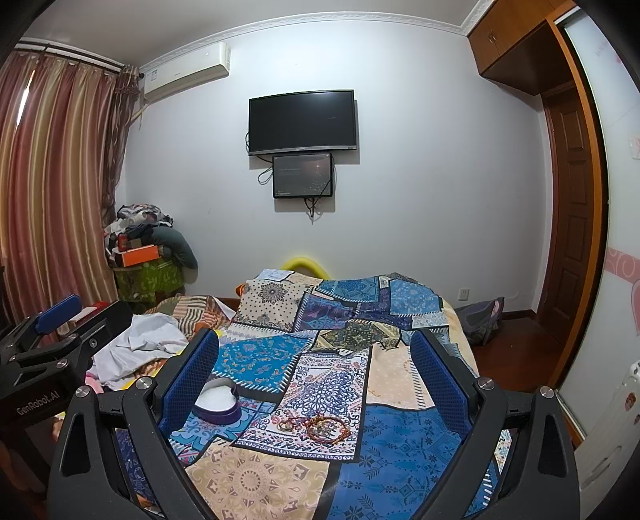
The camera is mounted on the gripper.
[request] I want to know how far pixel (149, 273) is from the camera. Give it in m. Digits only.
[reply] 1.45
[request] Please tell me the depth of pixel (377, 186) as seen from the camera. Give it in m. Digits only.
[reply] 1.55
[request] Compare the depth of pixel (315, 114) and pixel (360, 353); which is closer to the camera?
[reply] pixel (360, 353)
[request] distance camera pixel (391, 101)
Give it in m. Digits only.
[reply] 1.38
